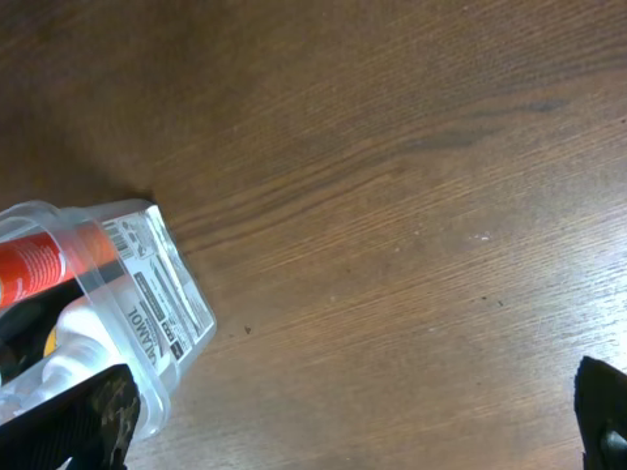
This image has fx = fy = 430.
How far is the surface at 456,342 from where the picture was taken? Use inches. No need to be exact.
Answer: Roughly 11 in
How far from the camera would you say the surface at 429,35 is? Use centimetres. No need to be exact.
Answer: Roughly 24 cm
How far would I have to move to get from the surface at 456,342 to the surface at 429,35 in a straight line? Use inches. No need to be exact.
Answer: Roughly 8 in
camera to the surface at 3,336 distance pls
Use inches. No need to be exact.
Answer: Roughly 10 in
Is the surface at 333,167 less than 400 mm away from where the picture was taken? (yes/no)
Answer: Yes
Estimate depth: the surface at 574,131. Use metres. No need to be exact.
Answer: Roughly 0.24 m
